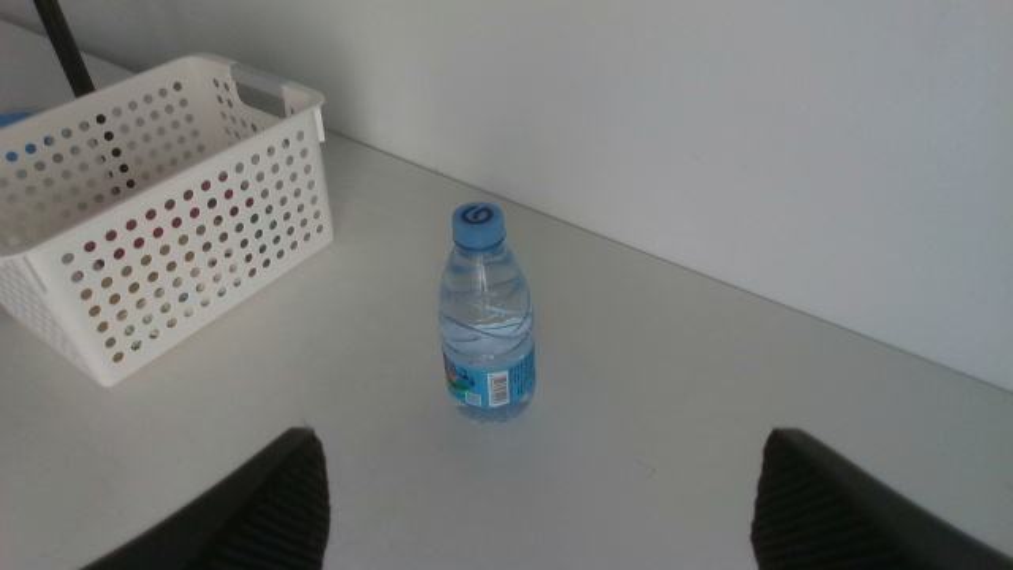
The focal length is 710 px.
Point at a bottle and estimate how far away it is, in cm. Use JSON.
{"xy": [486, 315], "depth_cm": 44.4}
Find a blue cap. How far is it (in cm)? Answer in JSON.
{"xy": [480, 228], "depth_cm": 41.6}
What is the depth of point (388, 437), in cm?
50.4
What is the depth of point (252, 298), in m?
0.627
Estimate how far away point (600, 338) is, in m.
0.574
